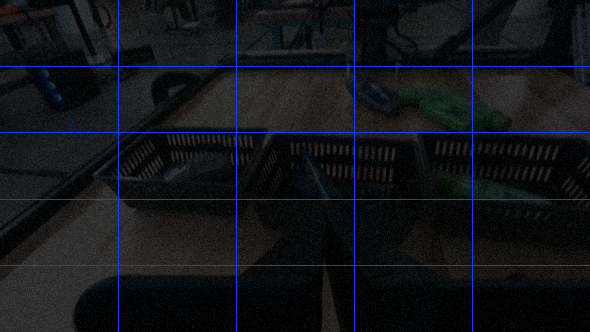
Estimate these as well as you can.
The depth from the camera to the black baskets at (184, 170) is 12.7 inches.
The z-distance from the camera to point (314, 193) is 11.8 inches.
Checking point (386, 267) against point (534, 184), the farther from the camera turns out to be point (534, 184).
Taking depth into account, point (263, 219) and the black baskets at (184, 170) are 4.2 inches apart.
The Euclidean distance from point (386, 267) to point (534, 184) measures 13.7 inches.
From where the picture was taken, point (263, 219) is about 11.1 inches away.
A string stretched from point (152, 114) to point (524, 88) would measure 26.6 inches.
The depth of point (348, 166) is 13.4 inches.
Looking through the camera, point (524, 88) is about 21.5 inches away.
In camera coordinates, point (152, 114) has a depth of 20.4 inches.
